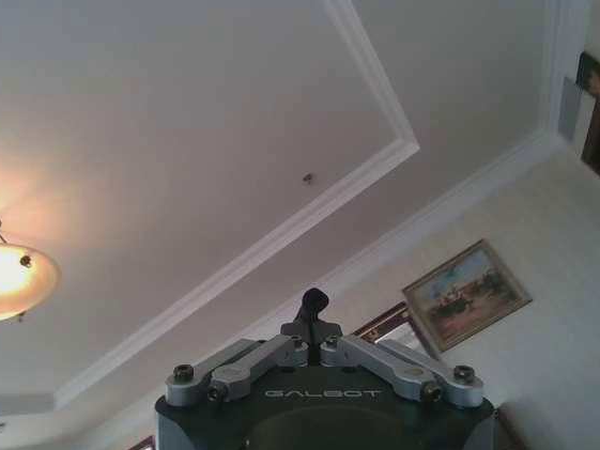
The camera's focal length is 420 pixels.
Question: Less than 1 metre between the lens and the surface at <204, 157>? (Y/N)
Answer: N

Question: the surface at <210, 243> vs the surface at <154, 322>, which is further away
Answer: Between the surface at <210, 243> and the surface at <154, 322>, the one lying at greater depth is the surface at <154, 322>.

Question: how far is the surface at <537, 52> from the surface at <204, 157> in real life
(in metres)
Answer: As the crow flies, the surface at <204, 157> to the surface at <537, 52> is 2.2 metres.

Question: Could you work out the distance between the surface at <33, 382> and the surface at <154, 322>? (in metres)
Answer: Going straight from the surface at <33, 382> to the surface at <154, 322> covers 1.1 metres.

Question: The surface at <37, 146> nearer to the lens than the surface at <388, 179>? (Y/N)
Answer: Y

